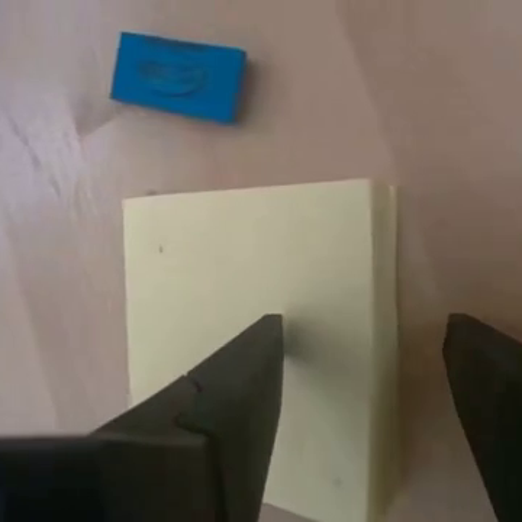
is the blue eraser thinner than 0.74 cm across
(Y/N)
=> N
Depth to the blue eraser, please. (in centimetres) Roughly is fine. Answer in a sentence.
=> The estimated depth of the blue eraser from the camera is 13 cm.
